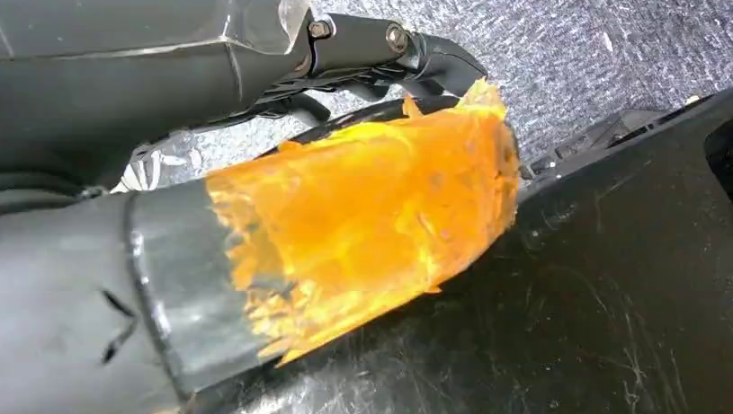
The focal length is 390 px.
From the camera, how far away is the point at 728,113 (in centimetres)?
12.8

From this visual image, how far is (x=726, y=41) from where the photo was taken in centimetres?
41.2

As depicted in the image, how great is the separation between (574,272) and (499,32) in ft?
1.797

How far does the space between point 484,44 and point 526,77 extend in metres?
0.081

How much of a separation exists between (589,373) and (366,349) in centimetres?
4.9

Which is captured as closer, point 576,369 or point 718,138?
point 576,369

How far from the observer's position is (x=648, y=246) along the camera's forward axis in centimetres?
9.5

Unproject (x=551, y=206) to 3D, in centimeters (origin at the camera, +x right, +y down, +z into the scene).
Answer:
(4.4, 0.0, 9.1)

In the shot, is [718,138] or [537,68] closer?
[718,138]

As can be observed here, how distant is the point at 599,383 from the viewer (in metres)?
0.080

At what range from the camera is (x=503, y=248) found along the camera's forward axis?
83 millimetres

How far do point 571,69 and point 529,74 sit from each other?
0.054 metres

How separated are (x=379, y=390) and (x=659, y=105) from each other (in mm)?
542

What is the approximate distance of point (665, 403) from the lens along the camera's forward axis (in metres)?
0.083

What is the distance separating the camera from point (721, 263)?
4.04 inches

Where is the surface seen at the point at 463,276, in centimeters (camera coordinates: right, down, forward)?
(2.0, 1.4, 7.9)

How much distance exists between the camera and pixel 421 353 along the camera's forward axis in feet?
0.238

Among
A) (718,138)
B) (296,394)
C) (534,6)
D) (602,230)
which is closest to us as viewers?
(296,394)

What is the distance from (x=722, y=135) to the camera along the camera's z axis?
14.9 centimetres

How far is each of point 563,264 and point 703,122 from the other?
85 millimetres

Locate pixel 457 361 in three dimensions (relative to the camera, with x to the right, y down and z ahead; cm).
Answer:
(1.7, 3.0, 7.3)

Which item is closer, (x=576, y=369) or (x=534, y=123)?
(x=576, y=369)

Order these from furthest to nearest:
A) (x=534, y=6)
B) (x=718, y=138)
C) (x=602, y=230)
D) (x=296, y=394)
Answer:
1. (x=534, y=6)
2. (x=718, y=138)
3. (x=602, y=230)
4. (x=296, y=394)
